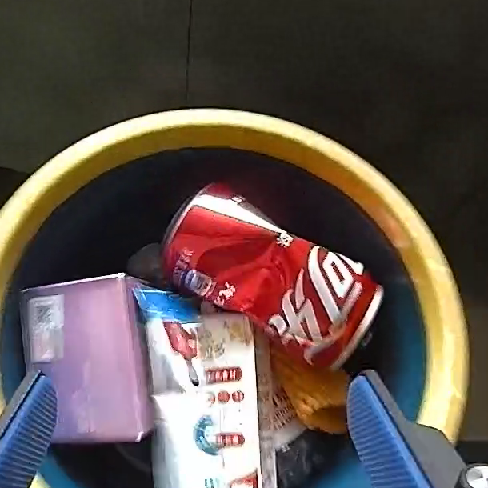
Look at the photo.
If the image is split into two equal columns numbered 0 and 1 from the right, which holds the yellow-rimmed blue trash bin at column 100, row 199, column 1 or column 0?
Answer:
column 1
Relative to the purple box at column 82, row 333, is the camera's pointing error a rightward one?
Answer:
yes
